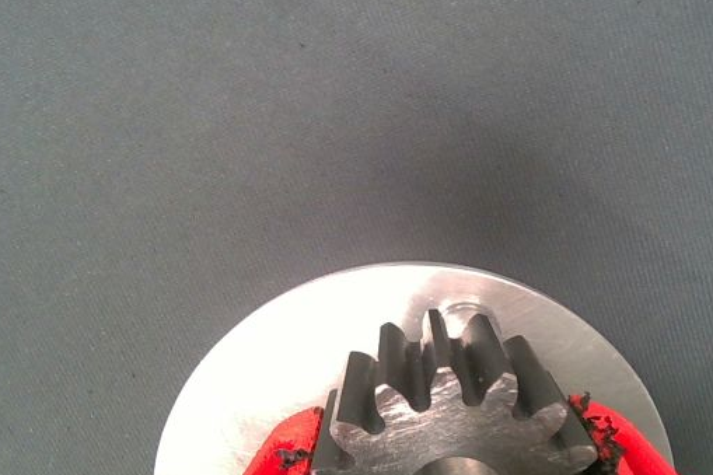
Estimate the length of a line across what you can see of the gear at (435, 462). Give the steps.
Physical size ≈ 3.9 cm
Edge pixels: (314, 466), (594, 458)
Size in the image = √((594 - 314)² + (466 - 458)²) = 280 px
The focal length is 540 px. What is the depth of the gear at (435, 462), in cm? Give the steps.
Distance = focal length · physical size / size in the image = 540 · 3.9 / 280 = 7.5 cm
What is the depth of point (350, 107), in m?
0.126
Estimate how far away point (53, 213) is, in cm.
13.0
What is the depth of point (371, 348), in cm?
13.1
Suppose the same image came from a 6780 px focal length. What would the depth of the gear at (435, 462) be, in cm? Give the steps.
Distance = focal length · physical size / size in the image = 6780 · 3.9 / 280 = 94.4 cm
